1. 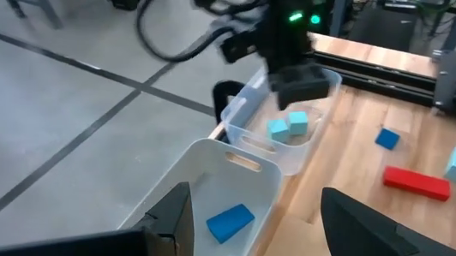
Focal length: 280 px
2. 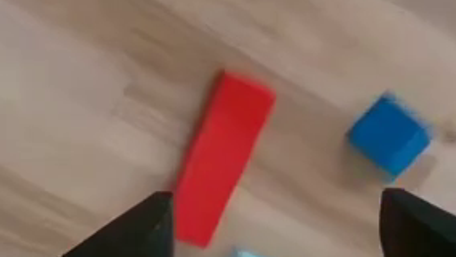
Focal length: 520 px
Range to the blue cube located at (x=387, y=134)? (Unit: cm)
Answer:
27.3
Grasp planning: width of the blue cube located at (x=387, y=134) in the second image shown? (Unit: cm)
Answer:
3.8
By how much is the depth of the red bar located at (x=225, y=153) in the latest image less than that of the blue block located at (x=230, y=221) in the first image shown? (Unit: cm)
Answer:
11.3
